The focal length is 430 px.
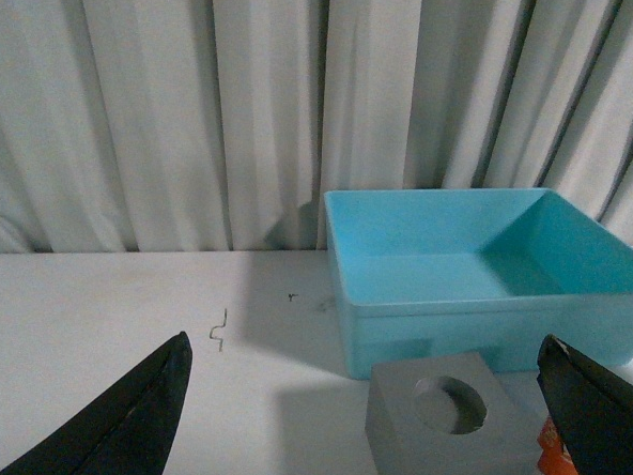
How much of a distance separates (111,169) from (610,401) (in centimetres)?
58.4

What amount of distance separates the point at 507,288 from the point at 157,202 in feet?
1.541

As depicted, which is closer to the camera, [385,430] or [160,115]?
[385,430]

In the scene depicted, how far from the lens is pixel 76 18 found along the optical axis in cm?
45.1

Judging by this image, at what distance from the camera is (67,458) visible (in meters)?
0.063

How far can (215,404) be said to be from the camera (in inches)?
15.35

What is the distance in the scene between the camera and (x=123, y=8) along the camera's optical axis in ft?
1.448

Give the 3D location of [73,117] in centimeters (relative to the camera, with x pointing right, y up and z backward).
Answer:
(-28.6, 14.1, -50.3)

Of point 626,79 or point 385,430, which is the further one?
point 626,79

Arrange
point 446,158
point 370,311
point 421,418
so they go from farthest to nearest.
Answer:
point 446,158, point 370,311, point 421,418

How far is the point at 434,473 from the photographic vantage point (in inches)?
9.95

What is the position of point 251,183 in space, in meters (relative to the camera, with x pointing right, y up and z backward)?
(-0.084, 0.070, -0.556)

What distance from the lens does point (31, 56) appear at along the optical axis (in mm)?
461

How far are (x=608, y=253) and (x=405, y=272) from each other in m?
0.233

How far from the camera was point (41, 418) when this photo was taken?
0.376m

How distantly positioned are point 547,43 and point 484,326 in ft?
1.123

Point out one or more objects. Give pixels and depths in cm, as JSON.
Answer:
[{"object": "round-recess cube", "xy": [447, 427], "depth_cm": 28.9}]

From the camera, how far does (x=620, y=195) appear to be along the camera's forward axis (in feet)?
2.011
